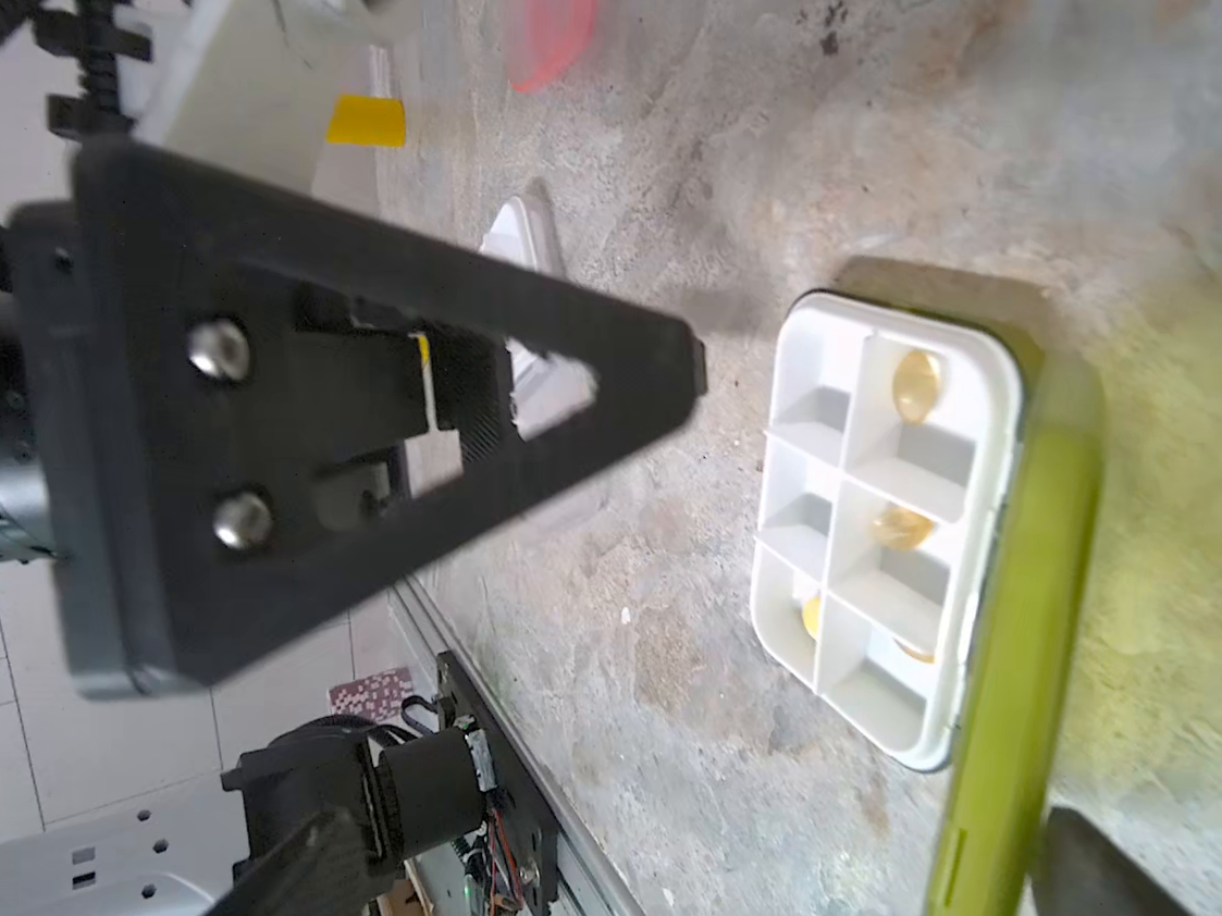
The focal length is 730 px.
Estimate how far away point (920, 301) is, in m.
0.170
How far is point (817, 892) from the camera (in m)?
0.227
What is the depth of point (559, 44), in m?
0.308
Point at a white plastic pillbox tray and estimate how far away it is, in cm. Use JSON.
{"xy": [851, 462], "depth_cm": 17.8}
